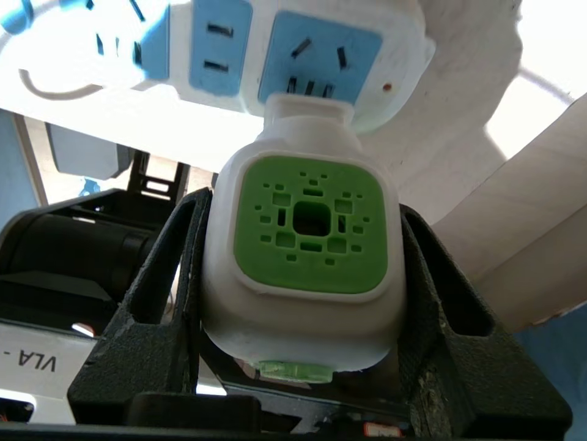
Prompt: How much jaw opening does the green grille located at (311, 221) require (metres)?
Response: Just about 0.040 m.

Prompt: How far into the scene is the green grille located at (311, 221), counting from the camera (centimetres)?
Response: It's 10.8 cm away.

